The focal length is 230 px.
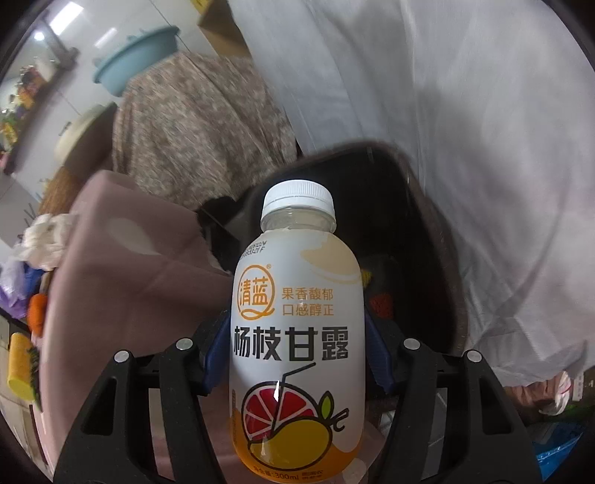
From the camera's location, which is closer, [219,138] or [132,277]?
[132,277]

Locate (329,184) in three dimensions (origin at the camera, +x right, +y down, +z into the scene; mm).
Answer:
(43, -79, 310)

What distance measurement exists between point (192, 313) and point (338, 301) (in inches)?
7.79

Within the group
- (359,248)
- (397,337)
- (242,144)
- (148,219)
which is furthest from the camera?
(242,144)

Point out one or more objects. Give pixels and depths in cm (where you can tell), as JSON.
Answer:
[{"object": "yellow can", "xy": [20, 367]}, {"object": "dark trash bin", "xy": [428, 208], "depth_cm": 18.0}, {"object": "juice bottle", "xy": [295, 335], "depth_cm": 7.1}]

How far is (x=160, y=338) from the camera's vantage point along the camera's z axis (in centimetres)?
16.5

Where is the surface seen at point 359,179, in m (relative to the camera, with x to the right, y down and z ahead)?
(0.083, -0.084, 0.296)

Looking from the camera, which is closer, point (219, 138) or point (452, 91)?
point (452, 91)

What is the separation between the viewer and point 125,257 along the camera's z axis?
0.156 m

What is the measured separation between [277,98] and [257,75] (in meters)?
0.288

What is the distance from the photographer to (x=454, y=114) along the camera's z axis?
4.02 inches

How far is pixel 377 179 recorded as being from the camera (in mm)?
285

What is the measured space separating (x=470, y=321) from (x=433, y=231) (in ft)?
0.469

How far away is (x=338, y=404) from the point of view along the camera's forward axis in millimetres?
65

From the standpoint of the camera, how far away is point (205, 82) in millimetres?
499

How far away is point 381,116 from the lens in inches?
8.32

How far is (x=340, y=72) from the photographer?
0.222 meters
